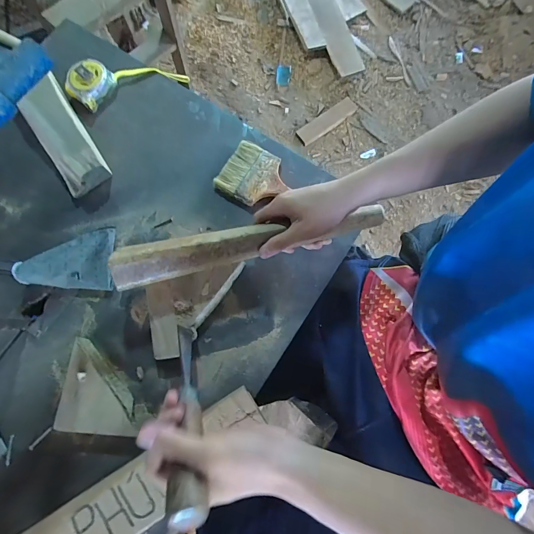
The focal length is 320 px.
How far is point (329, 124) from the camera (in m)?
1.432
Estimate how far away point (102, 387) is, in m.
0.413
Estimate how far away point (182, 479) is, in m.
0.320
